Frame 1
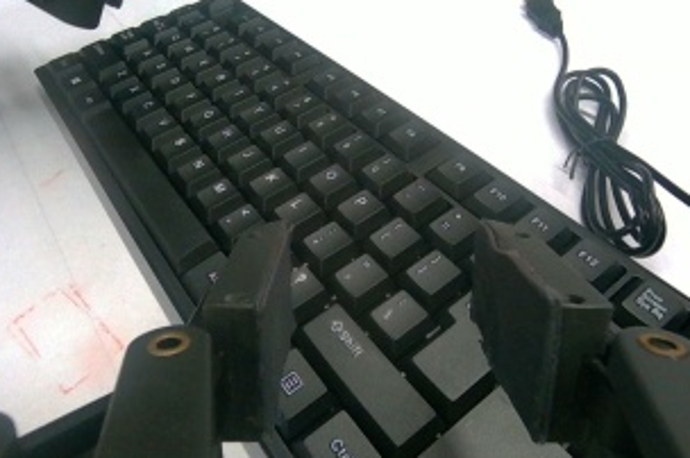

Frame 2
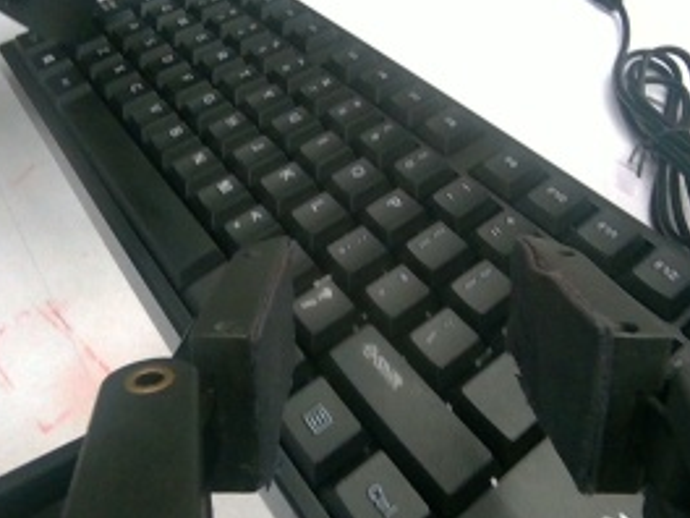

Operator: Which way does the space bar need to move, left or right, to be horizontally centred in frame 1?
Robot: Right.
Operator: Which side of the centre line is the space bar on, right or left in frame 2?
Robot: Left.
